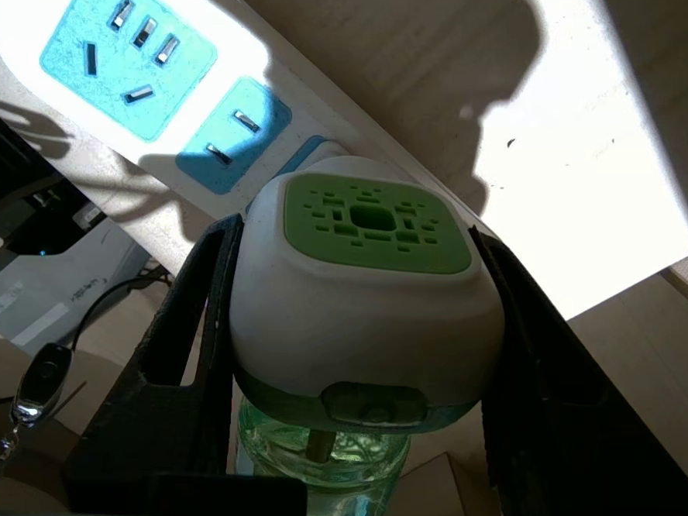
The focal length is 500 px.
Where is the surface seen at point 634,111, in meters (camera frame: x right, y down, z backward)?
(0.115, -0.058, -0.204)

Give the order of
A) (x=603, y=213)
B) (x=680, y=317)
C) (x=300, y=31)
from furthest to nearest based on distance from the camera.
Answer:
(x=680, y=317) → (x=603, y=213) → (x=300, y=31)

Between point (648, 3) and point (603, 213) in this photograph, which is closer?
point (648, 3)

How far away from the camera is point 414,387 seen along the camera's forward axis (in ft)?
0.288

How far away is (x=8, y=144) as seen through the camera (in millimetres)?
720

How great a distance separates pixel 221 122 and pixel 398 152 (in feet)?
0.212

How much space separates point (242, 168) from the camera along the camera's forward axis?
171mm

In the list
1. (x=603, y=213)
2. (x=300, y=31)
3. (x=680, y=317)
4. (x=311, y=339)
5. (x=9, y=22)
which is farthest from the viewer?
(x=680, y=317)

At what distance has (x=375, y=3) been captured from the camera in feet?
0.579

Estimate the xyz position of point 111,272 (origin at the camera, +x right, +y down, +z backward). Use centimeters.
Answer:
(-37.8, 2.4, -78.7)

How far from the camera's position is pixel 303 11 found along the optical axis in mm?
176

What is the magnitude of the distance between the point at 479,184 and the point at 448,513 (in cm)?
133.0

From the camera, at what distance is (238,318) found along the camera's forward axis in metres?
0.089

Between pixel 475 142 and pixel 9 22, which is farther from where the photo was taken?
pixel 475 142

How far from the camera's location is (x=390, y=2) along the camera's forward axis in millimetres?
177

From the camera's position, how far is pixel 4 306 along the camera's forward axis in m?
0.822

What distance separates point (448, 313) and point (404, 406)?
0.018m

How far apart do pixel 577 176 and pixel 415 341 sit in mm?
162

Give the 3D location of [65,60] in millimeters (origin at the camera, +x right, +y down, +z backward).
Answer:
(-87, -62, -150)

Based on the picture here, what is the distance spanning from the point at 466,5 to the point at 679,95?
0.094m

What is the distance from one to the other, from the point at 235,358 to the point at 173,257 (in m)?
0.142

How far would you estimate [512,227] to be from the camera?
8.82 inches
